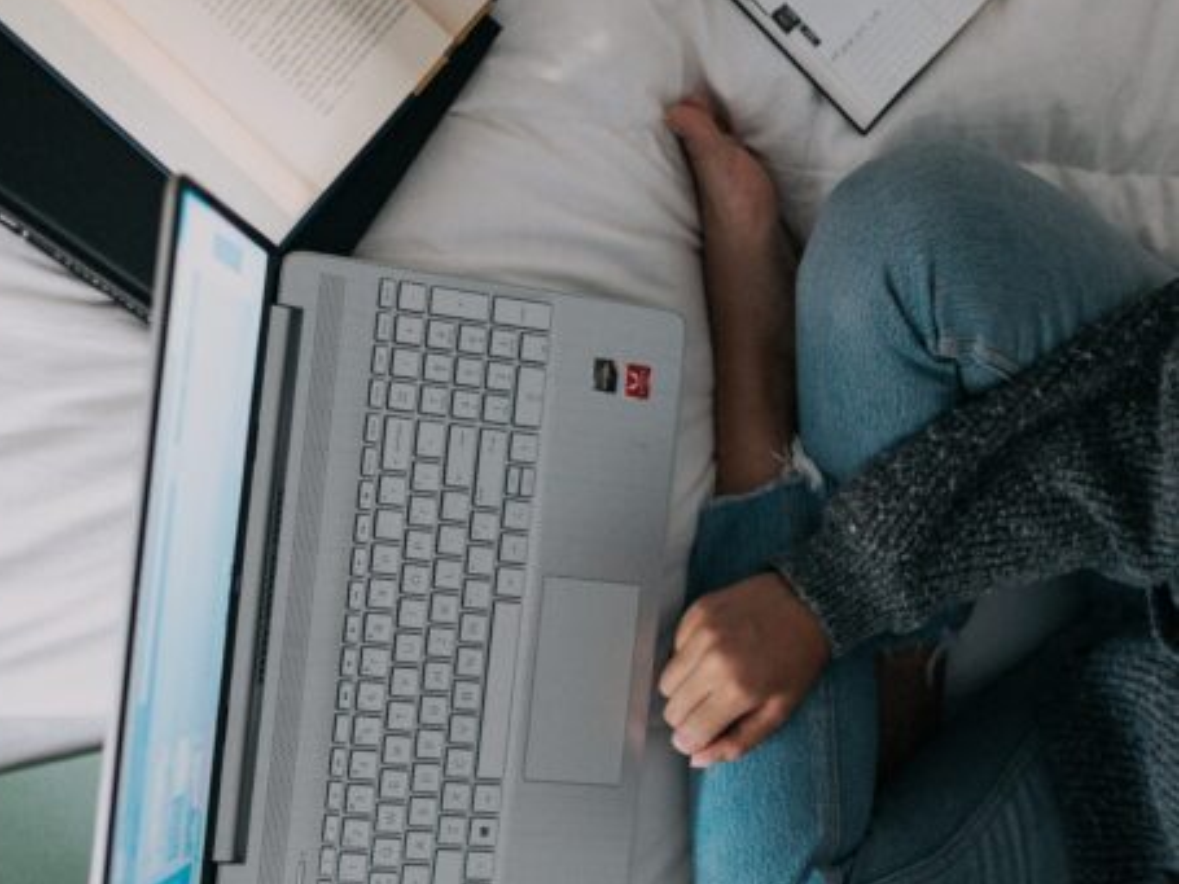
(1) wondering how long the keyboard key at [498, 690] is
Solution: Approximately 0.09 metres.
